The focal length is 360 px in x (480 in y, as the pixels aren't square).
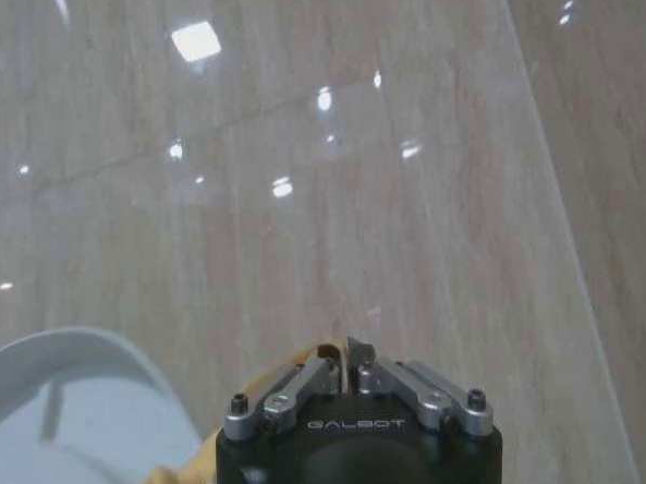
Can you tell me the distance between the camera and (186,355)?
0.506 meters

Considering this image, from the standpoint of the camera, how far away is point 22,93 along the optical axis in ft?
1.997

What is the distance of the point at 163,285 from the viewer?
52.8 centimetres

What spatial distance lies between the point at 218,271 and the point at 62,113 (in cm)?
34.9

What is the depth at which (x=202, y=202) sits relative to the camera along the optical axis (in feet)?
1.777

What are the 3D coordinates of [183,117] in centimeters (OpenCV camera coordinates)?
(-22.2, -14.9, 56.6)

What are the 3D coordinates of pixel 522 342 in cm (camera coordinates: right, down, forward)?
(26.9, 10.2, 46.4)

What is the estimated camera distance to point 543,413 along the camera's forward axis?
44.8 centimetres

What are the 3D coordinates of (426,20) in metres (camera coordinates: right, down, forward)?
(0.160, -0.257, 0.541)

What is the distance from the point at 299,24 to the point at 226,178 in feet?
0.720

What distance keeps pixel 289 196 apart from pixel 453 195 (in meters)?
0.239

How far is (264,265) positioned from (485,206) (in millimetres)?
323

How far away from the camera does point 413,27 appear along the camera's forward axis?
54.2 centimetres

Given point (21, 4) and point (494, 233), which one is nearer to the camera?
point (494, 233)

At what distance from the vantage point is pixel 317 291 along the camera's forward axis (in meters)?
0.505

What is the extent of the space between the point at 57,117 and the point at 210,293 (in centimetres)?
36.0

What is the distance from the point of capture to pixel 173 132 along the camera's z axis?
0.564 meters

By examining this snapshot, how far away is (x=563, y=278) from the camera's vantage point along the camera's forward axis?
1.530 feet

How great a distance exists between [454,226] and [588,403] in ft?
0.791

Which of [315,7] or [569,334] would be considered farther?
[315,7]

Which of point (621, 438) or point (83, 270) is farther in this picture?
point (83, 270)
